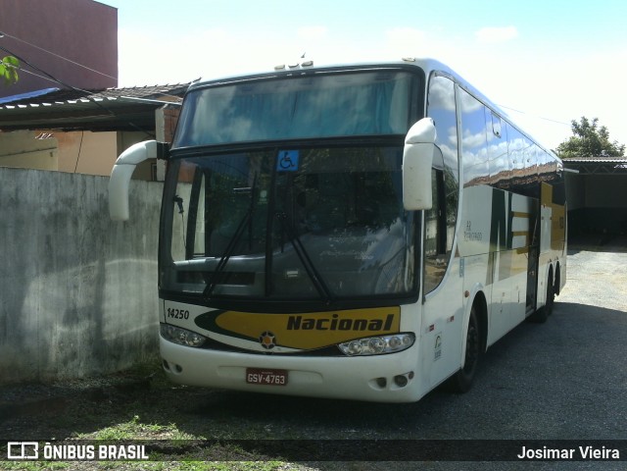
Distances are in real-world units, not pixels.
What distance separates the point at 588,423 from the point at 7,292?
547 cm

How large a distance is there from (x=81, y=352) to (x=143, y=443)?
2.09m

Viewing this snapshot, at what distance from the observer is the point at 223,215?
19.8 feet

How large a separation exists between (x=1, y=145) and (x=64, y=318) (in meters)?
8.32

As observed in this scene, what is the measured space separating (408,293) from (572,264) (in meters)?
22.4

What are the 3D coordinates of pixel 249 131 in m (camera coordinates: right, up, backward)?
(-0.58, 0.93, -6.05)

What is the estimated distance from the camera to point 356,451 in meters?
5.30

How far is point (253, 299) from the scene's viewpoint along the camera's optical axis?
5.72 metres

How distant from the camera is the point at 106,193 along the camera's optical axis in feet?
24.2

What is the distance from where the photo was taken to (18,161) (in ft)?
45.0

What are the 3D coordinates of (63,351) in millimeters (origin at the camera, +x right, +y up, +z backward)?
(-2541, -1178, -6852)

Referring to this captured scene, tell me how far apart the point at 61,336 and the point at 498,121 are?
5.94 metres

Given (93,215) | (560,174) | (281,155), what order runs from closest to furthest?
(281,155) → (93,215) → (560,174)

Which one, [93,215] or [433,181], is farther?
[93,215]

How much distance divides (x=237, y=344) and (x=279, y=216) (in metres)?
1.16

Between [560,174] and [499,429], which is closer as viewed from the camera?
[499,429]

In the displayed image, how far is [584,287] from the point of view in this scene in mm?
18859

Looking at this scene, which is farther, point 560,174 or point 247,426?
point 560,174

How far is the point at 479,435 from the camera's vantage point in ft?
19.0

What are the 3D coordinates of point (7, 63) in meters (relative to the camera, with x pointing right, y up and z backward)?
(-2.32, 1.30, -5.11)

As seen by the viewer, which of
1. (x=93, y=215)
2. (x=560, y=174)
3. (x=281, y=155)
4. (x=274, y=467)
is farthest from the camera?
(x=560, y=174)

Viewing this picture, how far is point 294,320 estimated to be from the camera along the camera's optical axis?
5598 mm

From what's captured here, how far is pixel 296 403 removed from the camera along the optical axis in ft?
22.0
